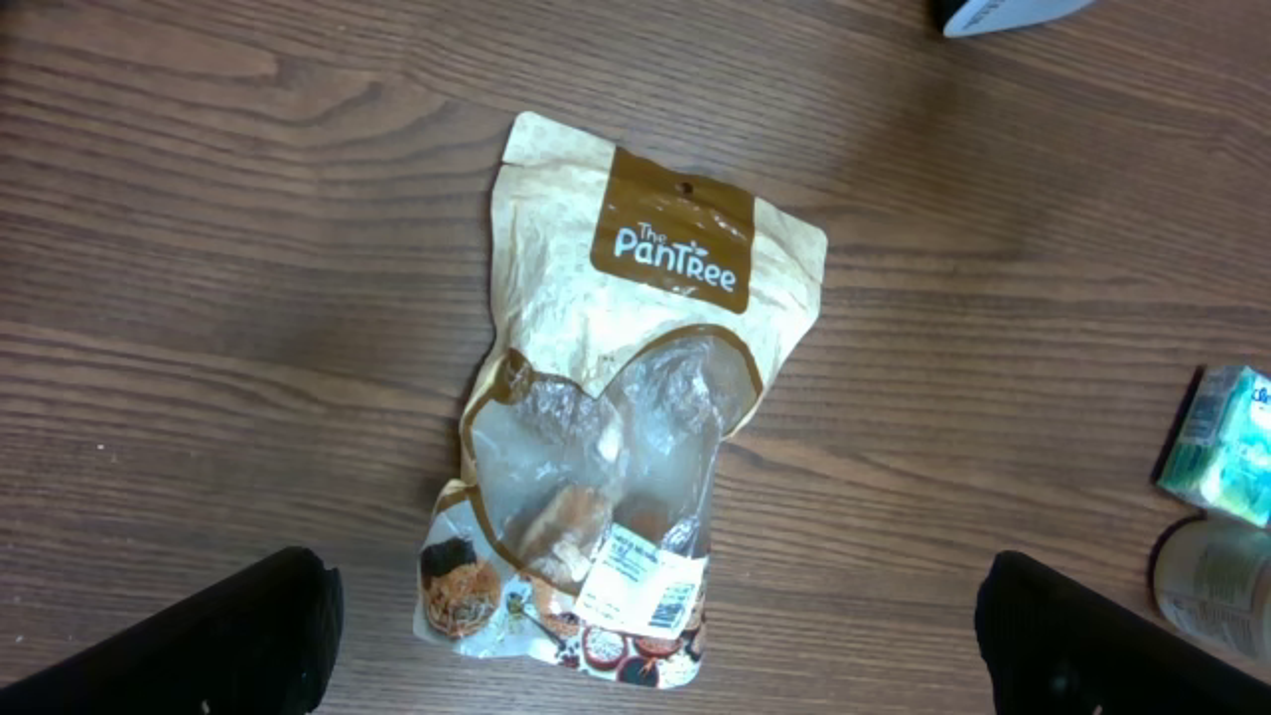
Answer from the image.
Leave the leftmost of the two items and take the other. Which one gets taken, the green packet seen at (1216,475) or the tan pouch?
the green packet
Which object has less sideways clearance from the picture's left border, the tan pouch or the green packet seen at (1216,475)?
the tan pouch
